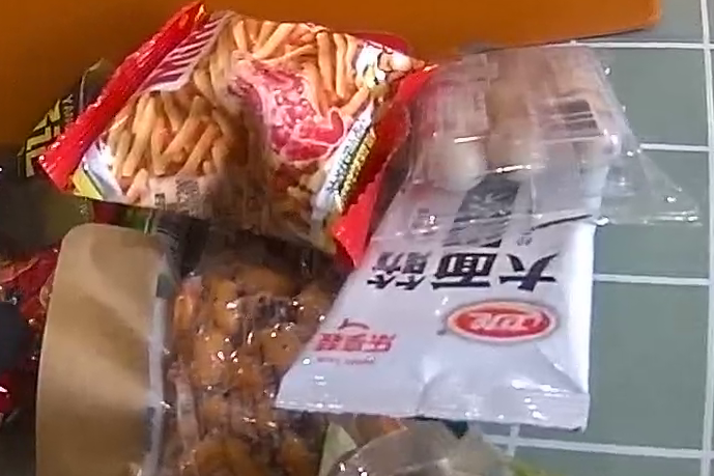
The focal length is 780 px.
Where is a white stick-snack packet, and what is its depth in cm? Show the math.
Location: (464, 322)
Edges: (343, 289), (590, 305)
Size in pixels = √((590 - 343)² + (305 - 289)²) = 248 px
Actual size ≈ 5.5 cm
Depth = focal length · actual size / size in pixels = 780 · 5.5 / 248 = 17.3 cm
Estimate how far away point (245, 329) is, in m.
0.190
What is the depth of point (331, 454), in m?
0.148
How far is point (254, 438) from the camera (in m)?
0.180
